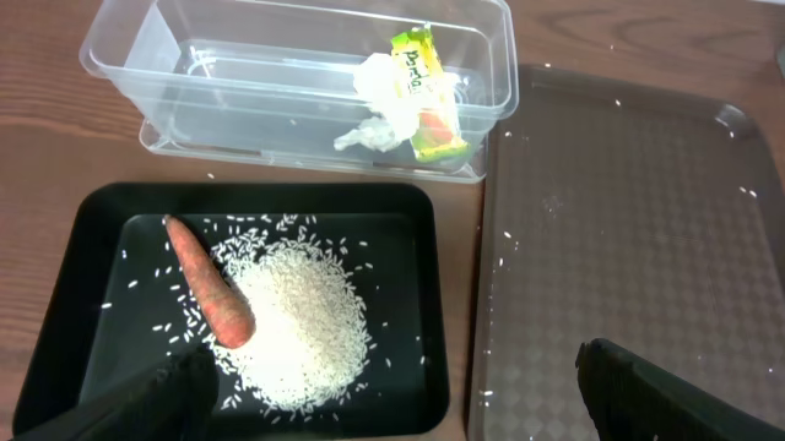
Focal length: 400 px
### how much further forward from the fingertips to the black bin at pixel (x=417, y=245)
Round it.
23 cm

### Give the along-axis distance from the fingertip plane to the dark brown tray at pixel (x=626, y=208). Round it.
28 cm

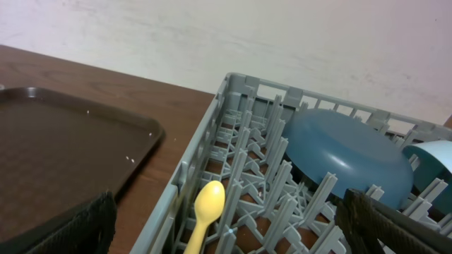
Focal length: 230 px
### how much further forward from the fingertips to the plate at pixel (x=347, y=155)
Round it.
18 cm

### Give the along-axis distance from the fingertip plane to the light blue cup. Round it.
22 cm

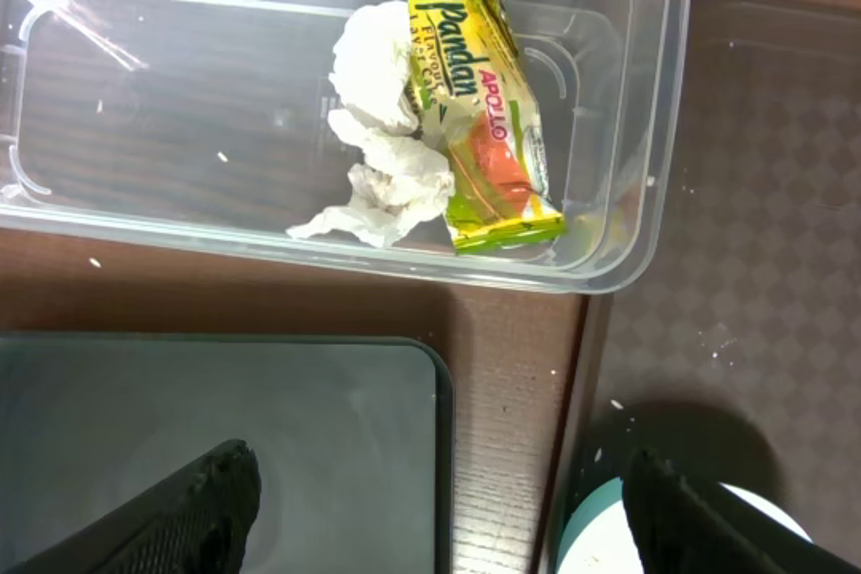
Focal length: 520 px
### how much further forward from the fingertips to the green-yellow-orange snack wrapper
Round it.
18 cm

